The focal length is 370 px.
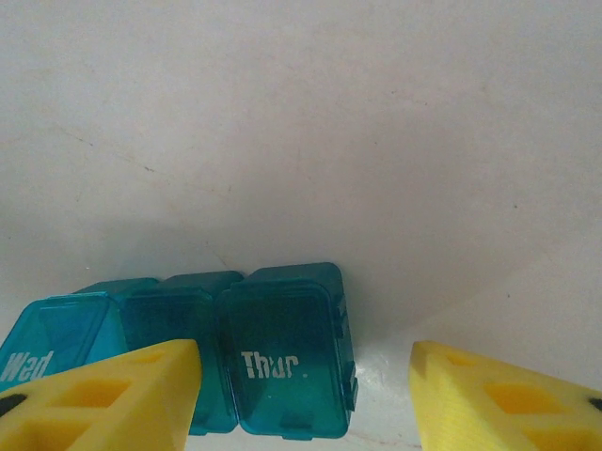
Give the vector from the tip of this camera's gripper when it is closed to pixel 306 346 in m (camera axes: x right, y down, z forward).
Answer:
(0.000, -0.004, -0.004)

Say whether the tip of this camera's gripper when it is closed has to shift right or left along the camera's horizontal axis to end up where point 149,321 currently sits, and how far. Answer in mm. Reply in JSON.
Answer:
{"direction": "left", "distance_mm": 41}

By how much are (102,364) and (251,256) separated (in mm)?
47

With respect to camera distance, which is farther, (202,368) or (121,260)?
(121,260)

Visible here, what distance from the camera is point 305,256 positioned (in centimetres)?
10.5

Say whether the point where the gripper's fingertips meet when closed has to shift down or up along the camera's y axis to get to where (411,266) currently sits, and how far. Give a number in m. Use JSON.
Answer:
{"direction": "up", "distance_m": 0.023}

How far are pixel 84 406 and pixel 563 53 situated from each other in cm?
12.4

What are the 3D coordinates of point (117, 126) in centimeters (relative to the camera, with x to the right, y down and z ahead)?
(-5.6, -3.1, 11.4)

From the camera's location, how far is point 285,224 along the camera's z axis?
0.10 m

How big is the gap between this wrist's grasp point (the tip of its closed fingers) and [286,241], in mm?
32

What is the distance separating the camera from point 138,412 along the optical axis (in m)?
0.06

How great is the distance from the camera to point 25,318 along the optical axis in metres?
0.10

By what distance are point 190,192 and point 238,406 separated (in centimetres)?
6.2

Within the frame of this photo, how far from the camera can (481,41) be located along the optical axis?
0.09 meters

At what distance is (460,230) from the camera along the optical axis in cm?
9.3

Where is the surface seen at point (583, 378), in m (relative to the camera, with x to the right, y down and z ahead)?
(0.071, 0.038, 0.091)

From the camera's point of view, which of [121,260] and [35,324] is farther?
[121,260]

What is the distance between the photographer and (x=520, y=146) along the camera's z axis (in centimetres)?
8.6

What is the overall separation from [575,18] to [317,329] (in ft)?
0.29

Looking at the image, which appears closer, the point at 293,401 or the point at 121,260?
the point at 293,401

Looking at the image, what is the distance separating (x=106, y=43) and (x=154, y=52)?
0.055ft

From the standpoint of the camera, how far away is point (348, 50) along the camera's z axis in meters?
0.09

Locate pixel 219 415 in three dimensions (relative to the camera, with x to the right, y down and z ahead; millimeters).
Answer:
(-22, 52, 99)

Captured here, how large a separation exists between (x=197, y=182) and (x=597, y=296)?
10.8cm

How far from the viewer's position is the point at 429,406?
0.08 m
